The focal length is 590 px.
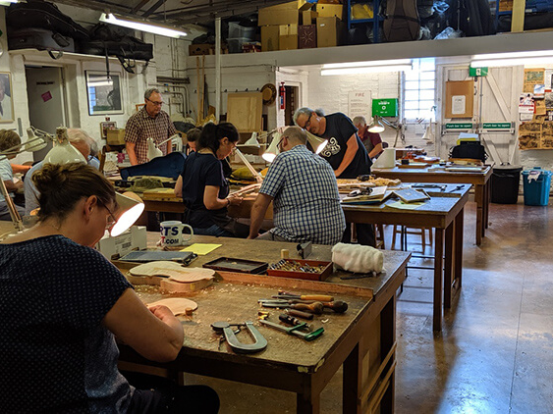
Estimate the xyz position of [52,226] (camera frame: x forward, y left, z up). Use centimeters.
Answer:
(186, 71, -6)

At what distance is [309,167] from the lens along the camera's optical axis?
3881mm

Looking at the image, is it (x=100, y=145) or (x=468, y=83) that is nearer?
(x=100, y=145)

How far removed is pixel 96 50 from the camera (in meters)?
8.26

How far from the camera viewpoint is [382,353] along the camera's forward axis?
9.22 ft

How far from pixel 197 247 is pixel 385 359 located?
46.1 inches

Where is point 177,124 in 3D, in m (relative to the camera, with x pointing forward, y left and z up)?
(10.24, 1.72, 1.44)

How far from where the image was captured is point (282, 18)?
10.5 m

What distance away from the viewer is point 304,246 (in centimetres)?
294

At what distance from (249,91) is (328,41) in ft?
5.51

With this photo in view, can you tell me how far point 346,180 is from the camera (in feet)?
19.2

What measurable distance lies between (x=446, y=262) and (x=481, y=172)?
2459mm

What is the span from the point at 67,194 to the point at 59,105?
732 cm

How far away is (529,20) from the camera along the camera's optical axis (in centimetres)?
904

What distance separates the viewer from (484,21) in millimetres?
9534

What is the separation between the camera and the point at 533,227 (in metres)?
8.23

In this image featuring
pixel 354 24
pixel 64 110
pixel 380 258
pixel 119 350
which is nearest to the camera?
pixel 119 350

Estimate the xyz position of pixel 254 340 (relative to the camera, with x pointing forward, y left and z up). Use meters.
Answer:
(1.95, 0.07, -0.44)

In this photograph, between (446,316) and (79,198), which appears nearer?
(79,198)

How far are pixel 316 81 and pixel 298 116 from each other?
650 centimetres

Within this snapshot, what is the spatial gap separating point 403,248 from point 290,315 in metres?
4.70

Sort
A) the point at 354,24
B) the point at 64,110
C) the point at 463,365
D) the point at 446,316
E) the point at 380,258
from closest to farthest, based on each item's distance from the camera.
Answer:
the point at 380,258 → the point at 463,365 → the point at 446,316 → the point at 64,110 → the point at 354,24

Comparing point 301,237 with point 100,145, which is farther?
point 100,145
